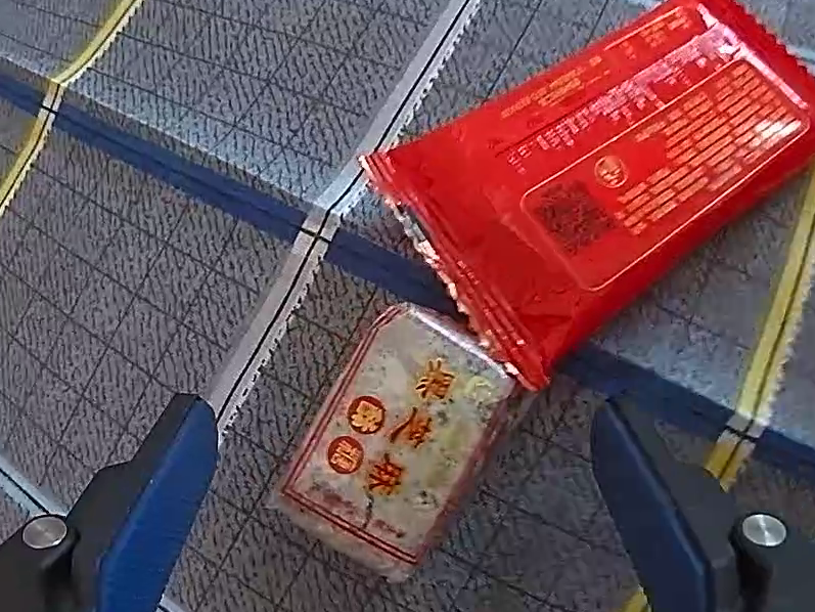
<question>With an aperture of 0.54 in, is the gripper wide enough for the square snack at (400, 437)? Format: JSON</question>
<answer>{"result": false}</answer>
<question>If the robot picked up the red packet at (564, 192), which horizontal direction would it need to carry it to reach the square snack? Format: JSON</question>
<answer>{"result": "left"}</answer>
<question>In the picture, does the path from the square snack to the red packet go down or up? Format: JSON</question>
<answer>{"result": "up"}</answer>
